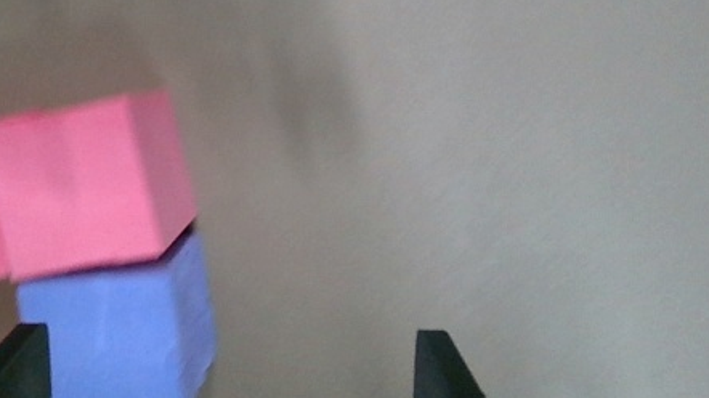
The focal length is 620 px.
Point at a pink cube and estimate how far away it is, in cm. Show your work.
Pixel: (92, 190)
Opposite edges: (73, 108), (103, 266)
Apparent size = sqrt((103 - 73)**2 + (266 - 108)**2) = 161 px
Actual size ~ 5.9 cm
Depth = focal length * actual size / apparent size = 620 * 5.9 / 161 = 22.7 cm
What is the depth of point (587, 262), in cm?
26.9
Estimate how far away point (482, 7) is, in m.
0.261
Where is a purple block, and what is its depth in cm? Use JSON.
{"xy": [133, 326], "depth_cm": 23.1}
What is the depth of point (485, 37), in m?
0.262
